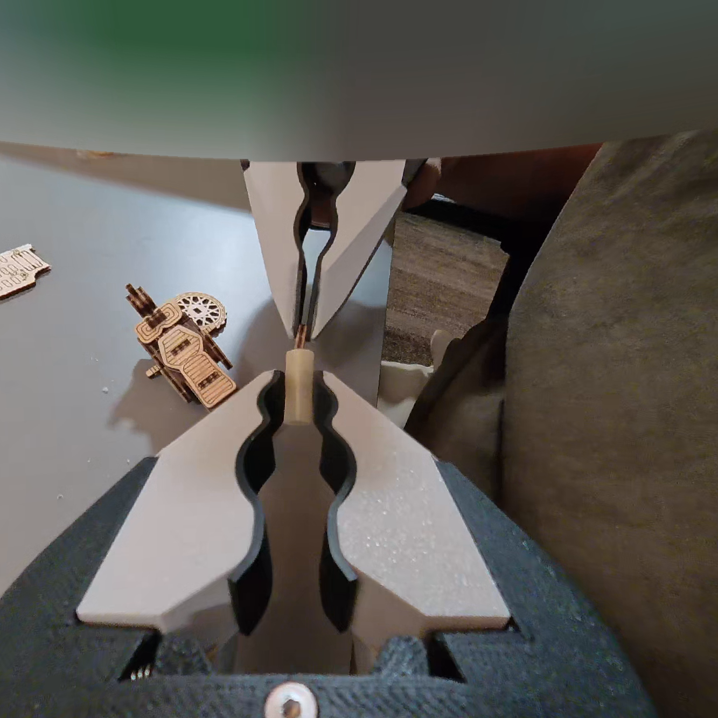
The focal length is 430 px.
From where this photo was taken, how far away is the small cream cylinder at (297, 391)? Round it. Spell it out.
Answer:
fourteen centimetres
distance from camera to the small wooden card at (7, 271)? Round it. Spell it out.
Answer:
twenty-one centimetres
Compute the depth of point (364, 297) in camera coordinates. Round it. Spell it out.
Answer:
thirty-one centimetres
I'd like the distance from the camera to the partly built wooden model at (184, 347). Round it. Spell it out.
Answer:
eighteen centimetres
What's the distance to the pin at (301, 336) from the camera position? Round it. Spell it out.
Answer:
sixteen centimetres
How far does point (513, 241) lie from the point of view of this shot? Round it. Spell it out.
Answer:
forty-one centimetres
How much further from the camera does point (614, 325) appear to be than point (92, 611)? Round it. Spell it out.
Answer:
thirteen centimetres
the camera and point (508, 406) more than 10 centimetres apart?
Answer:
yes
